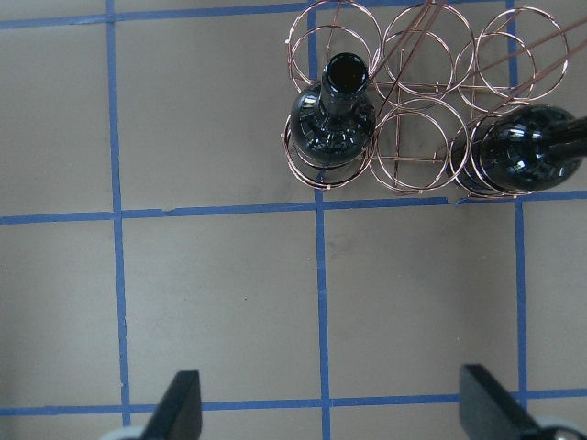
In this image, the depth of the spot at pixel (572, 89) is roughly 50.2 centimetres.
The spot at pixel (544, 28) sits 50.1 centimetres from the camera.
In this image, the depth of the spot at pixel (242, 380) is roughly 51.6 centimetres.
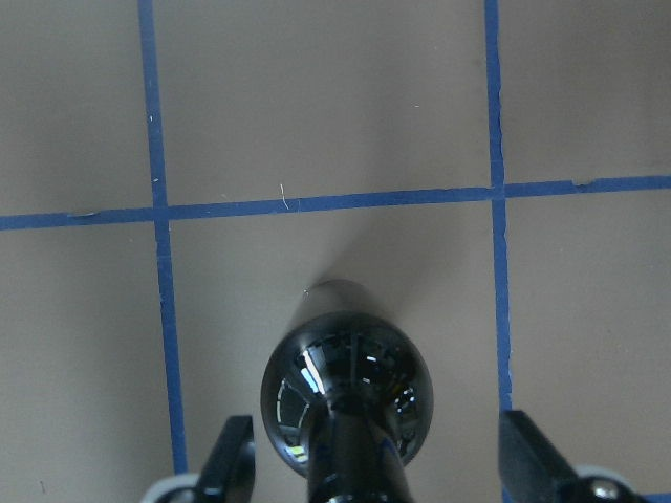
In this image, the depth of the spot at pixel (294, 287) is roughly 35.1 centimetres.
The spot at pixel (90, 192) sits 34.4 centimetres from the camera.
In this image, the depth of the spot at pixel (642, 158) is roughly 35.1 centimetres.
